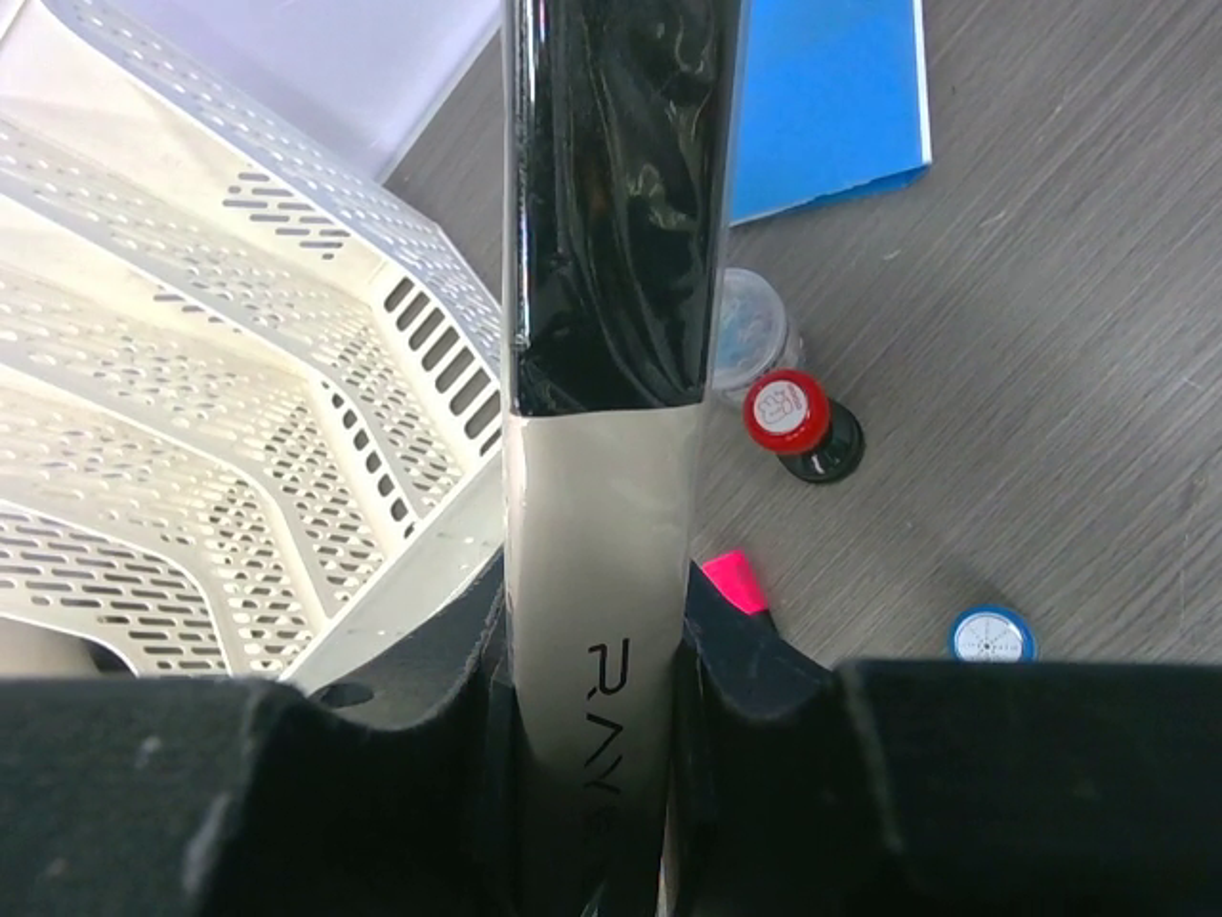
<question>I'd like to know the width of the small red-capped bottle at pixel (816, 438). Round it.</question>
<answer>Measured across, the small red-capped bottle at pixel (816, 438) comes to 3 cm.</answer>
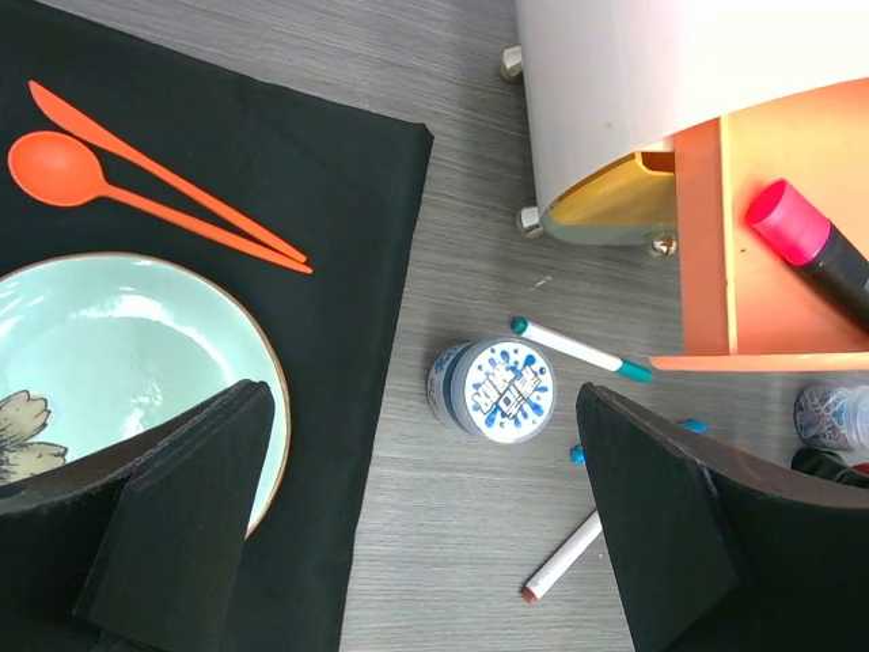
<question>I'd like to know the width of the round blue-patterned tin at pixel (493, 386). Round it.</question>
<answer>Measured across, the round blue-patterned tin at pixel (493, 386) comes to 6 cm.</answer>
